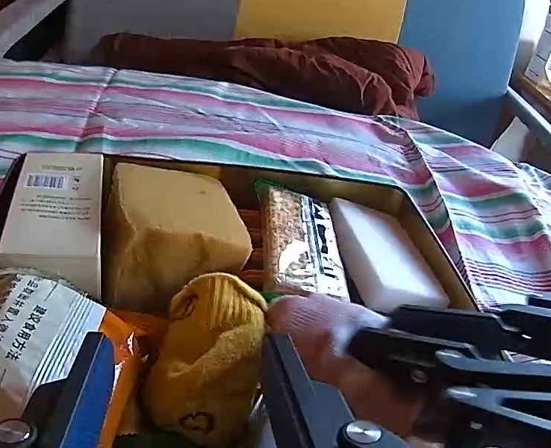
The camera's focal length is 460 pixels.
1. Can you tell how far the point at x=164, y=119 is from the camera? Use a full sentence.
The z-distance from the camera to the point at x=164, y=119 is 410 millimeters.
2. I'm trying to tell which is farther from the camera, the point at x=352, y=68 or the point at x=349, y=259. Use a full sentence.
For the point at x=352, y=68 versus the point at x=349, y=259, the deeper object is the point at x=352, y=68.
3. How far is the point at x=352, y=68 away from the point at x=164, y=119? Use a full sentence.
In the real scene, the point at x=352, y=68 and the point at x=164, y=119 are separated by 406 millimeters, point to point.
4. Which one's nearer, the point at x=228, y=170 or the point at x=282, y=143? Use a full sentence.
In the depth comparison of the point at x=228, y=170 and the point at x=282, y=143, the closer one is the point at x=228, y=170.
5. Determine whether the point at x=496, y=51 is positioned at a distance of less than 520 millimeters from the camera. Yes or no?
No.
